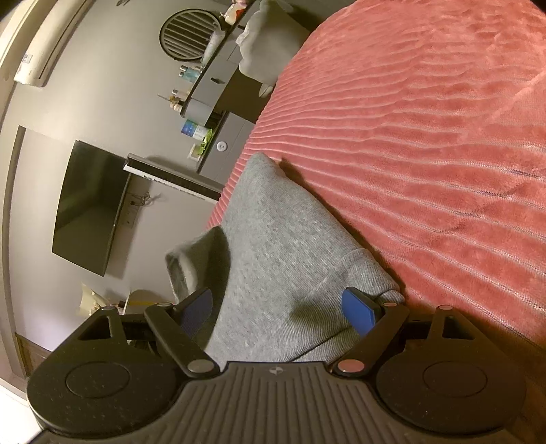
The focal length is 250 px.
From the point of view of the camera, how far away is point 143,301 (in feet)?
7.04

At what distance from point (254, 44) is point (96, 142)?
140.4cm

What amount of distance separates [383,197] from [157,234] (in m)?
2.13

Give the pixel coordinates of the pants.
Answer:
(273, 239)

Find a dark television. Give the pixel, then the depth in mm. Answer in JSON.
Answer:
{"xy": [89, 205], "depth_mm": 1694}

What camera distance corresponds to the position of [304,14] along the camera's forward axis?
1.15 meters

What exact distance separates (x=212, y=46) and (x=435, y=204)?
170.8cm

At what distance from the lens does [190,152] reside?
1.73 metres

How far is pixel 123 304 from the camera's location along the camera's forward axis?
2.05 m

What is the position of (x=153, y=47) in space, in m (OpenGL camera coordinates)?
(-0.919, 1.424, -1.420)

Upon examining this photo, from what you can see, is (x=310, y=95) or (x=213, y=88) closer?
(x=310, y=95)

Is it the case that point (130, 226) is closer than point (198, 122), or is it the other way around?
point (198, 122)

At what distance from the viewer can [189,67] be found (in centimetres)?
146.1

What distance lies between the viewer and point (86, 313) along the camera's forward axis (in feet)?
5.81

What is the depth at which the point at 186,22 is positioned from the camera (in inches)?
54.34

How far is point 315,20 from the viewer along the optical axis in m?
1.17

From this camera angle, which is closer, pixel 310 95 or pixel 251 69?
pixel 310 95

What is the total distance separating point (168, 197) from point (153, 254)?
0.52m

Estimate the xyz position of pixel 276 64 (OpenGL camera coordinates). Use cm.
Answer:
(1.4, 90.9, -116.5)

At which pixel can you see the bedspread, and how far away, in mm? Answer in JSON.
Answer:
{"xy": [427, 137], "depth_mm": 146}
